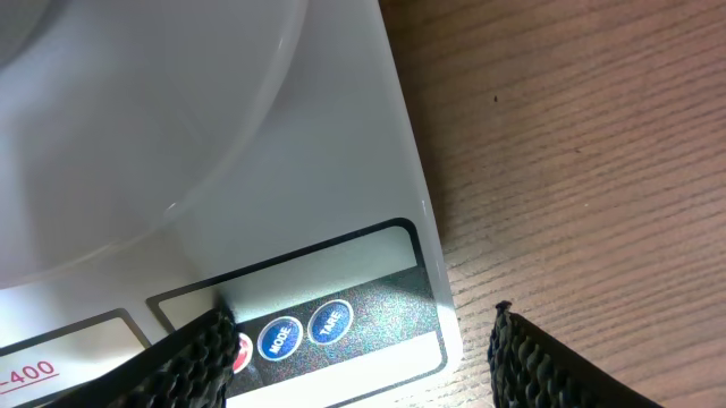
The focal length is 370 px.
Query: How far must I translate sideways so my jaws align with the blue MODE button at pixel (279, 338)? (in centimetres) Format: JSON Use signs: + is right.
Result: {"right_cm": -2.2}
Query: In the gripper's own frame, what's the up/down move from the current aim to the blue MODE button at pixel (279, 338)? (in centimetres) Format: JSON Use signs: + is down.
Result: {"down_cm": 0.3}
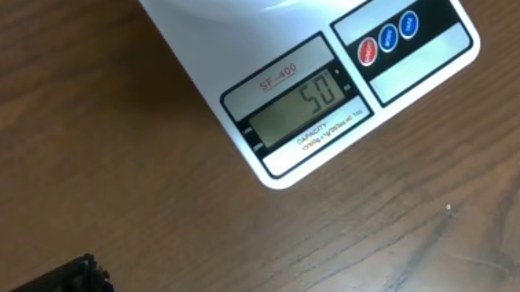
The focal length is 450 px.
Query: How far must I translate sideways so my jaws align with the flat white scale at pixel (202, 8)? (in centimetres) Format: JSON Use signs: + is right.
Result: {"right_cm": -6.2}
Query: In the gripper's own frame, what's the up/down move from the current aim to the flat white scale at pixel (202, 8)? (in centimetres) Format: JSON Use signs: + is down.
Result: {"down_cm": -2.8}
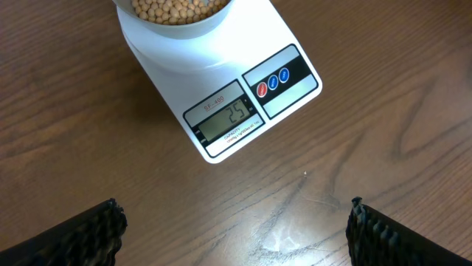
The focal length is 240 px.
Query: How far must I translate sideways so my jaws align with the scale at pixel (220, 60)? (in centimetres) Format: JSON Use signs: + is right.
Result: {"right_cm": -1.7}
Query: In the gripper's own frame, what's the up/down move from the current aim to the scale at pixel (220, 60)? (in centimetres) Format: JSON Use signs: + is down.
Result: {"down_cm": -3.2}
